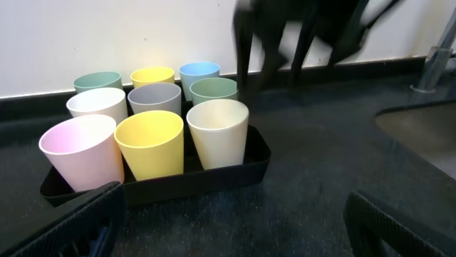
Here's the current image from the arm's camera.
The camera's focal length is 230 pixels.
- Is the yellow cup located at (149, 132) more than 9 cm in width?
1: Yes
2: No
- 2
